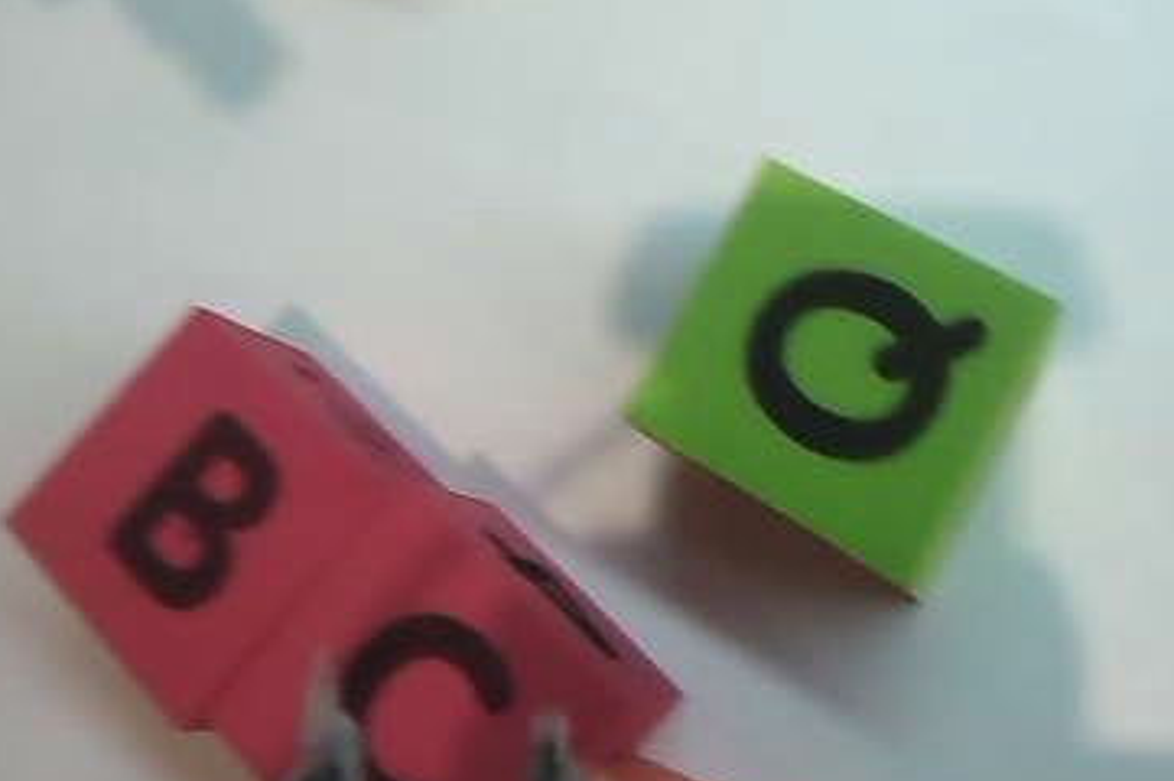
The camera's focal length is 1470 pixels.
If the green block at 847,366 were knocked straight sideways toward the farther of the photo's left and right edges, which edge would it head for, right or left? Left.
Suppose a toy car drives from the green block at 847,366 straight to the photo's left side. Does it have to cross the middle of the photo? Yes.
